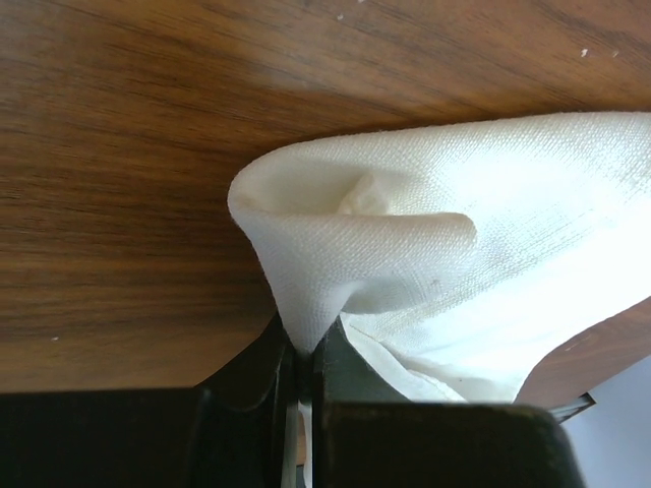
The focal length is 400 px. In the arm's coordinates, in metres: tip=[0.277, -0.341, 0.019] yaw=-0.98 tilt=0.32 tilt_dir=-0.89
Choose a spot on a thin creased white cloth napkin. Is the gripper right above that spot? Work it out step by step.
Thin creased white cloth napkin: pixel (464, 246)
Spot straight below the gripper: (305, 300)
Error right in the picture ≈ 0.033 m
Error up in the picture ≈ 0.054 m
Picture right, in the arm's axes = (cos(yaw), sin(yaw)) = (cos(-0.98), sin(-0.98)) = (0.557, -0.830)
Picture up, in the arm's axes = (-sin(yaw), cos(yaw)) = (0.830, 0.557)
Move = error right · picture right + error up · picture up = 0.033 · (0.557, -0.830) + 0.054 · (0.830, 0.557) = (0.063, 0.003) m
Goal = tip + move = (0.277, -0.341) + (0.063, 0.003) = (0.340, -0.338) m
Length of the move = √(0.063² + 0.003²) = 0.063 m
Lined up (within 0.02 m)? 0.063 ≥ 0.02, so no
